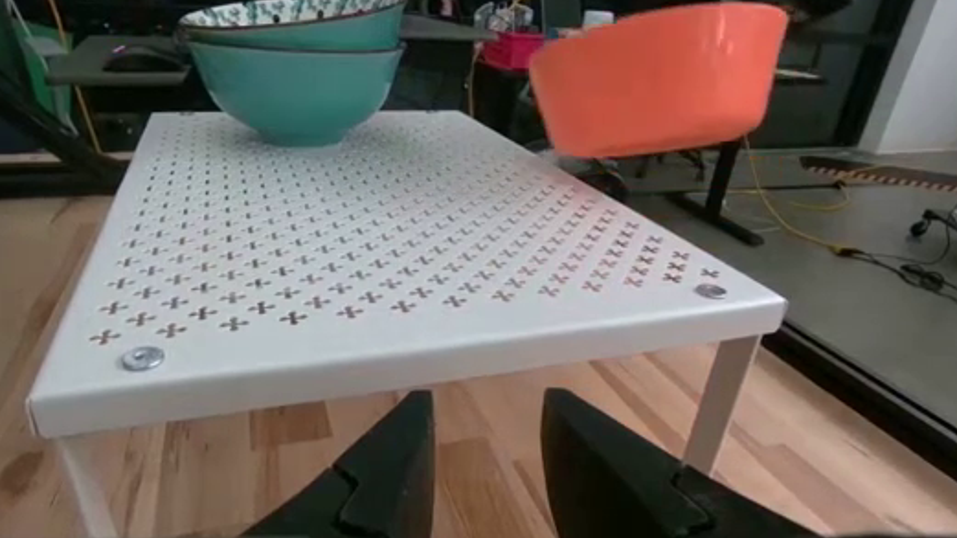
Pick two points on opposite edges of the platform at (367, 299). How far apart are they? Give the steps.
Actual size ≈ 21.3 cm
Endpoints: (55, 333), (720, 261)
Apparent size = √((720 − 55)² + (333 − 261)²) = 669 px
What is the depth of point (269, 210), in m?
0.242
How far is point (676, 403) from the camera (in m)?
0.368
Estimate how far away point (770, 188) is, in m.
3.856
